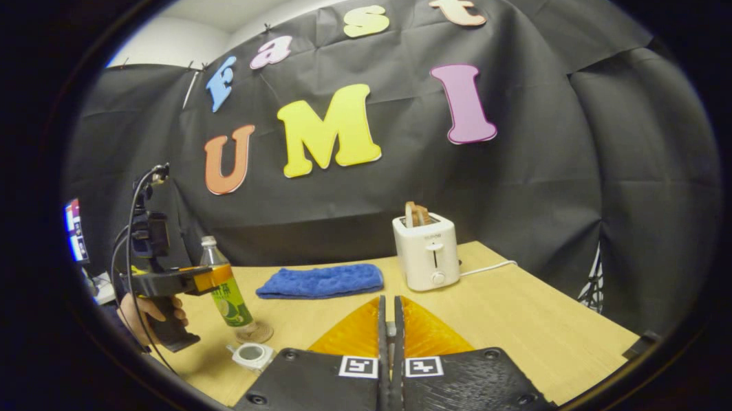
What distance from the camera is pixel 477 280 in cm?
47.7

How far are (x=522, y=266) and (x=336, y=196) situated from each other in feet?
2.477

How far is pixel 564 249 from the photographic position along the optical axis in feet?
1.959

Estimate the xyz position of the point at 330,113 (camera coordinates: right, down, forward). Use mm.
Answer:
(-136, -386, 771)

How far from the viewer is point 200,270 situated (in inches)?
10.89

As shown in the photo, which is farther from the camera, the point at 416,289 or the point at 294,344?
the point at 416,289

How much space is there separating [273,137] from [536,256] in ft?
3.816

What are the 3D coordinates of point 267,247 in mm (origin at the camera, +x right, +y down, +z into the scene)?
(-431, 196, 900)

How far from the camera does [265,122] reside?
0.848 meters

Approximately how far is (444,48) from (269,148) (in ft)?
2.731

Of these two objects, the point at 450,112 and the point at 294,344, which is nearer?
the point at 294,344

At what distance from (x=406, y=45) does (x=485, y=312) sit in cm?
102.0

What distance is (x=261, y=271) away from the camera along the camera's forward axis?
2.781ft

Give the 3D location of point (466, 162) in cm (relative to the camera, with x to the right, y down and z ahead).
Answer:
(32.8, -16.6, 68.6)

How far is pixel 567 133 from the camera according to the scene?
0.537 metres

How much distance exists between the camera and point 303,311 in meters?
0.475

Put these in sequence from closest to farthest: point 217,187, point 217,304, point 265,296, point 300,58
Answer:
point 217,304, point 265,296, point 300,58, point 217,187

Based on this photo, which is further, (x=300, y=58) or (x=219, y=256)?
(x=300, y=58)

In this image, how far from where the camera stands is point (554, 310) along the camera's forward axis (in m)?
0.255

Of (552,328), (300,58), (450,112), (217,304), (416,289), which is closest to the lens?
(552,328)

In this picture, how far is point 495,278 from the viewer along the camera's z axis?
18.14 inches

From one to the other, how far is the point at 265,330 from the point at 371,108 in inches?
31.84

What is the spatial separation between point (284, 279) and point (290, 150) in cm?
53.0
